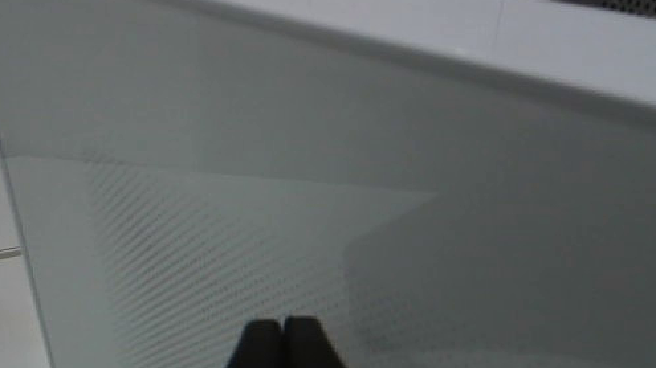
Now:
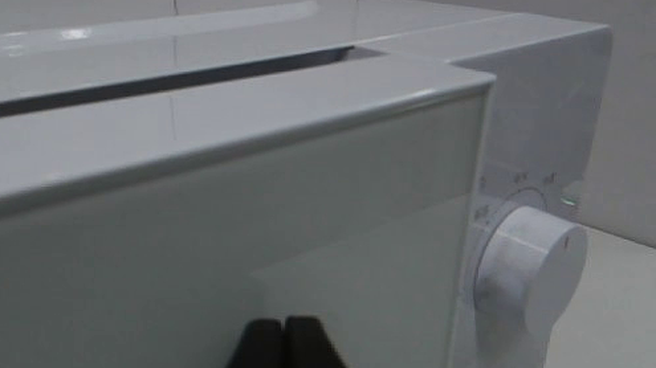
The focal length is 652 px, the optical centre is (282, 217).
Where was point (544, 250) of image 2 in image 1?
out of view
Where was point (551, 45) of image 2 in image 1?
out of view
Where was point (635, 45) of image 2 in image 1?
out of view
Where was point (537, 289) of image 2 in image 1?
out of view
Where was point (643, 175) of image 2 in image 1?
out of view
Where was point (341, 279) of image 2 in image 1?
out of view
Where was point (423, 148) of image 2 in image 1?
out of view
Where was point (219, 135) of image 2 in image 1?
out of view
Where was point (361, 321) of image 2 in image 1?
out of view
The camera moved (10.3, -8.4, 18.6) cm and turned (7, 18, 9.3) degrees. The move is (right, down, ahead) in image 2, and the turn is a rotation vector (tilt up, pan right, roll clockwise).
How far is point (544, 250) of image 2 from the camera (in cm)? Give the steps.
In image 1: out of view, so can't triangulate
Depth by eye ≈ 19.8 cm
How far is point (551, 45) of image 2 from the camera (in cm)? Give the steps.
In image 1: out of view, so can't triangulate
Depth by eye ≈ 19.5 cm
